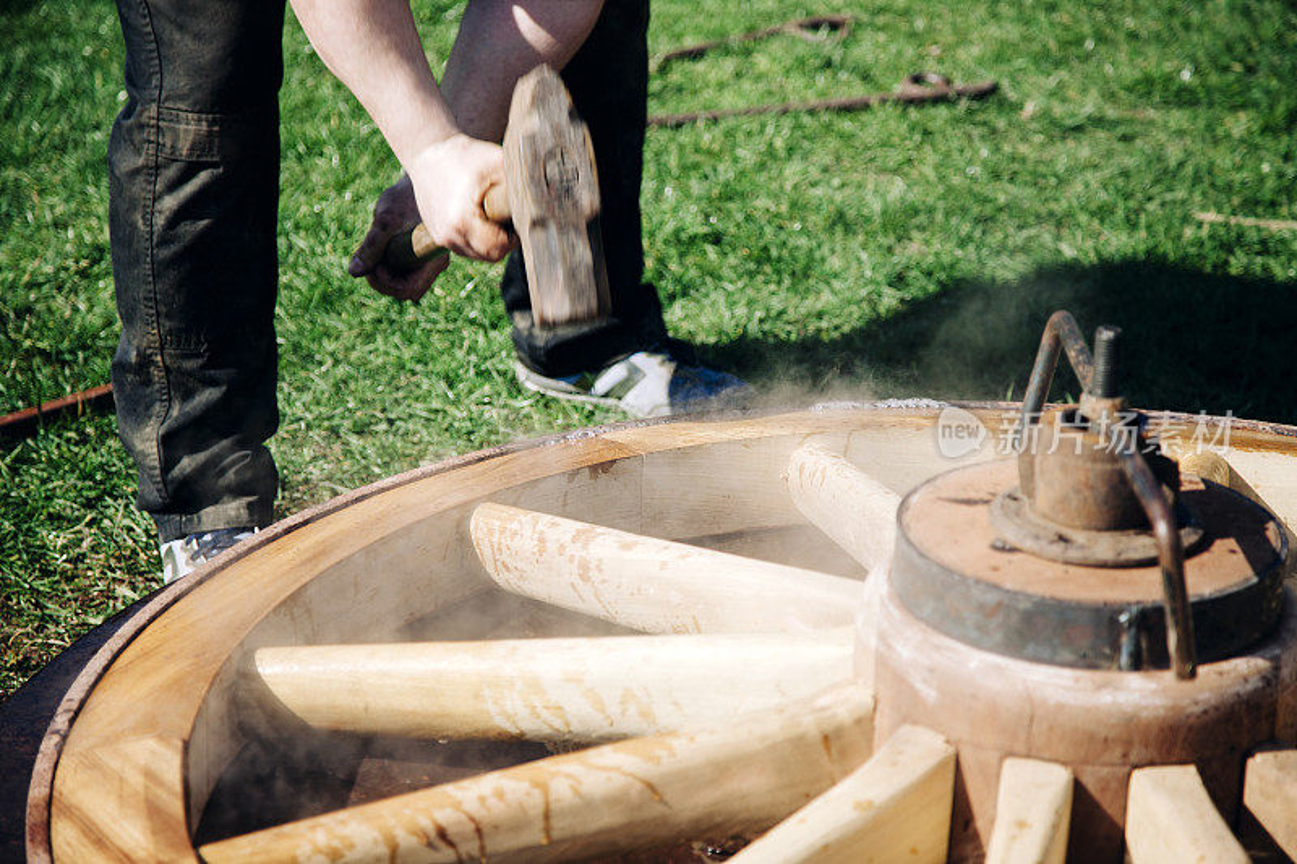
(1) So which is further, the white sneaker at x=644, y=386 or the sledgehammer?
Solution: The white sneaker is the more distant one.
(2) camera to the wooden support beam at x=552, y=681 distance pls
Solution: Looks like 108 cm.
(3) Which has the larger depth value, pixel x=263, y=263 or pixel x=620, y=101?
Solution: I think pixel x=620, y=101.
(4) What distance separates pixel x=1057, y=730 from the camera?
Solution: 96 cm or so.
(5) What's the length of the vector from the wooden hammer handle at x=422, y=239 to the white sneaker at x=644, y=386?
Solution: It's about 61 cm.
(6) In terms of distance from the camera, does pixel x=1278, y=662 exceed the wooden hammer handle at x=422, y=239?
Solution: No
